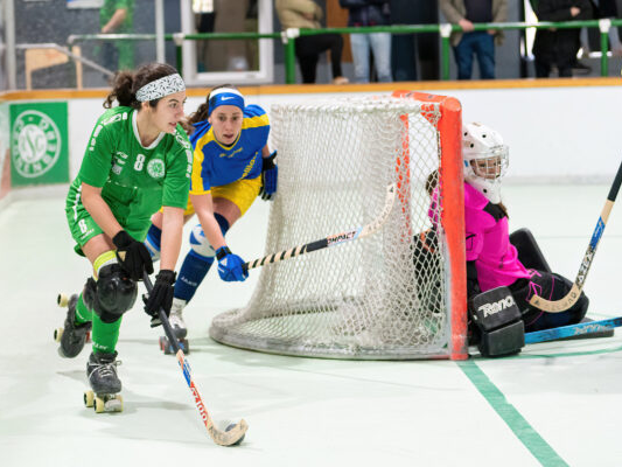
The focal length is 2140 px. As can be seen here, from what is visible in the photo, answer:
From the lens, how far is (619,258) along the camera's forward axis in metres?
12.4

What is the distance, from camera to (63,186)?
722 inches

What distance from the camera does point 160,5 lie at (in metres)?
18.8

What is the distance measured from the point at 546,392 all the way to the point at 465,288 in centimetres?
98

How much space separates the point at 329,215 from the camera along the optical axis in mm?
8844

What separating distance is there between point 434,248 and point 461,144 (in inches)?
16.8

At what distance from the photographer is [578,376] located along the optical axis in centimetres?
785

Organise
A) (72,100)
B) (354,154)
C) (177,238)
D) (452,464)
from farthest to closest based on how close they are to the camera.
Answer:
1. (72,100)
2. (354,154)
3. (177,238)
4. (452,464)

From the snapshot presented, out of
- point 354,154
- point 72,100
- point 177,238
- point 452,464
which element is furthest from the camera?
point 72,100

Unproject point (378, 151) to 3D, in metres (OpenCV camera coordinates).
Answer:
(0.27, -0.32, 8.44)

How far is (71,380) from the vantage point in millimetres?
7973

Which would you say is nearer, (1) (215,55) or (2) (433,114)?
(2) (433,114)

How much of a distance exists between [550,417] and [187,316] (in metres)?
3.56

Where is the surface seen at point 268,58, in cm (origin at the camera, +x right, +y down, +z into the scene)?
(-42, -173, 2127)

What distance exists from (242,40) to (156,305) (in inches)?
569

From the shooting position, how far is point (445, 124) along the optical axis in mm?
8195

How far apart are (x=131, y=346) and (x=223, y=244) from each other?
797mm

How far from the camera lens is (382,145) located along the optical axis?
8.41 meters

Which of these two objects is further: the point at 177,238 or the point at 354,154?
the point at 354,154

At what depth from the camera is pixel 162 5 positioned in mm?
19453

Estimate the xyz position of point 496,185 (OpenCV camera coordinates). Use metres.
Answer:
(0.73, -0.19, 8.47)

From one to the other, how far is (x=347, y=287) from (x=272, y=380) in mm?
892

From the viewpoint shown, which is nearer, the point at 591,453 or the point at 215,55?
the point at 591,453
